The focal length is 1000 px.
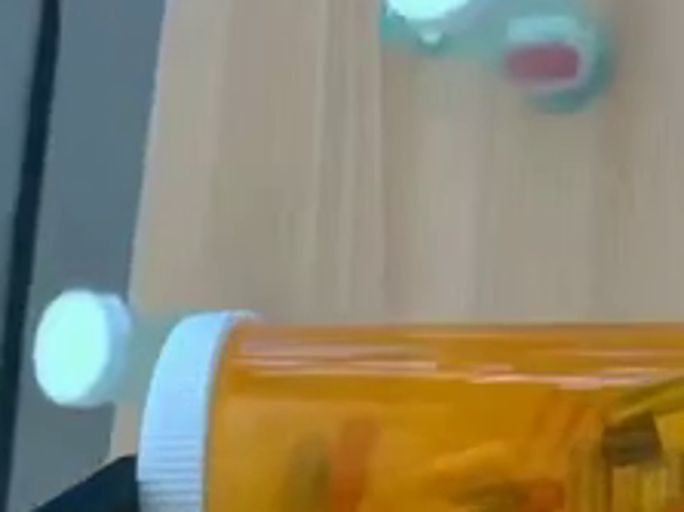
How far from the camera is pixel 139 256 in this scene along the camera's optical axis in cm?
31.0

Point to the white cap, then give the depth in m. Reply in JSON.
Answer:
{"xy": [179, 507], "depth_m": 0.096}

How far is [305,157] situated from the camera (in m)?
0.282

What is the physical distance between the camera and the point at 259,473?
9.6 cm

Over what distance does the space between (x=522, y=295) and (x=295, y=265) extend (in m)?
0.069

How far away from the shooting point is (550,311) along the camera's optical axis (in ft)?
0.751

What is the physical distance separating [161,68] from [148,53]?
1.539 m

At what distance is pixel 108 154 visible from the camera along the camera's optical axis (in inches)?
71.44

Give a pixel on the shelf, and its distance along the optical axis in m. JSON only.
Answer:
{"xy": [292, 136], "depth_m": 0.286}

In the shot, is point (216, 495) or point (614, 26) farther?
point (614, 26)

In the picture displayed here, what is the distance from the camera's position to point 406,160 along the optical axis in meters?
0.262

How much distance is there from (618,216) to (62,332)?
0.429 feet

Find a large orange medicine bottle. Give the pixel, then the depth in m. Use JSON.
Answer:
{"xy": [483, 507], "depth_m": 0.094}

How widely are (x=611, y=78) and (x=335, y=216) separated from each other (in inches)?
3.18

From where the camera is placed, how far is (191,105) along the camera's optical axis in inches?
12.27

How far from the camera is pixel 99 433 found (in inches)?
66.32

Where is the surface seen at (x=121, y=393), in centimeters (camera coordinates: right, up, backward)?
(-5.1, -3.2, -22.9)

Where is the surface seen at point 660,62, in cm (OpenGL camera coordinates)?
(7.3, 4.3, -22.7)

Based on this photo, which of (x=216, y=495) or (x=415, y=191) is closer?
(x=216, y=495)
